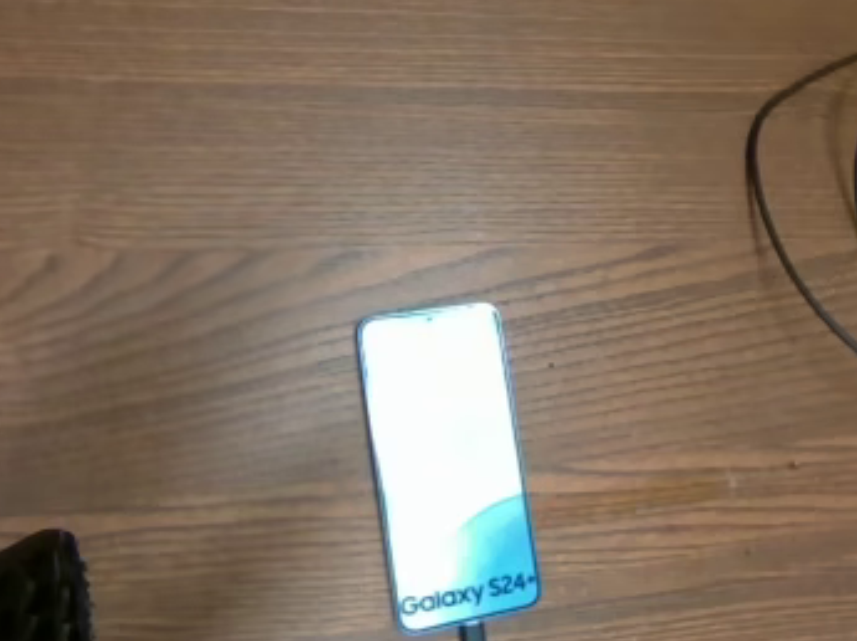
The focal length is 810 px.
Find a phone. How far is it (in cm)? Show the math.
Location: (435, 371)
Edges: (426, 311), (470, 620)
Size in the image = √((470 − 426)² + (620 − 311)²) = 312 px
True size ≈ 15.7 cm
Distance from the camera = focal length × true size / size in the image = 810 × 15.7 / 312 = 40.8 cm
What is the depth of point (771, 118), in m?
0.507
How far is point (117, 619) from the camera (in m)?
0.370
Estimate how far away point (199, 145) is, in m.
0.415
